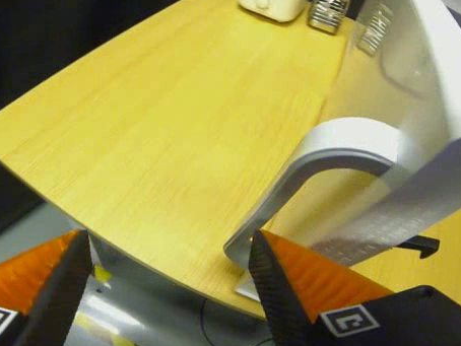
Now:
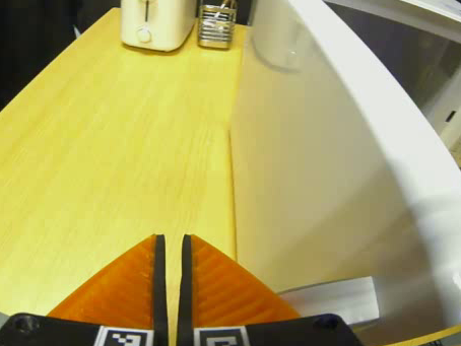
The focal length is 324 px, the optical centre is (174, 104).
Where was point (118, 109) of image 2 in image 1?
[228, 59]
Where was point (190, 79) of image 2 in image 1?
[296, 51]
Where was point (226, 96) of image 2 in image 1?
[326, 74]
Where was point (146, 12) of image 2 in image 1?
out of view
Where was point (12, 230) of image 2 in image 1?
[109, 139]
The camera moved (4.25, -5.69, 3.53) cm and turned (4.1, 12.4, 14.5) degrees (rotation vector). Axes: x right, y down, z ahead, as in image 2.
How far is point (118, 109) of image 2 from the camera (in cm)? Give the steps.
Same point in image 1: (228, 59)
Lens distortion: too large to triangulate
Estimated depth ≈ 47.9 cm
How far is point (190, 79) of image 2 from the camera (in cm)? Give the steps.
Same point in image 1: (296, 51)
Lens distortion: too large to triangulate
Estimated depth ≈ 56.8 cm
